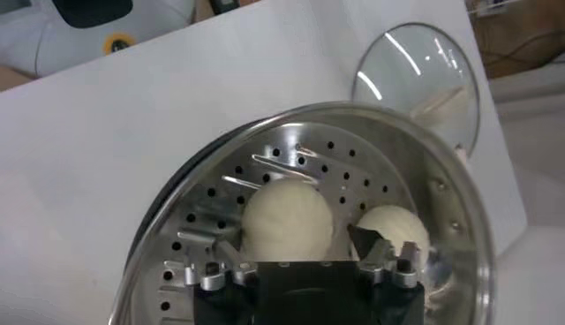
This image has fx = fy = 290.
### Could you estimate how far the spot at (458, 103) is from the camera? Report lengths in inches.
Estimated at 17.7 in.

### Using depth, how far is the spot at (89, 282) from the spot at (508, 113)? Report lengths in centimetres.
Somewhere around 146.1 cm.

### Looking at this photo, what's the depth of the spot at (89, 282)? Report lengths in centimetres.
The camera is 32.9 cm from the spot at (89, 282).

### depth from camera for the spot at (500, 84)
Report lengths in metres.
Looks like 1.107 m.

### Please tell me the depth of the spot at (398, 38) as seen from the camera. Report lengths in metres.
Maybe 0.483 m.

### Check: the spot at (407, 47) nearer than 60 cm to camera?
Yes

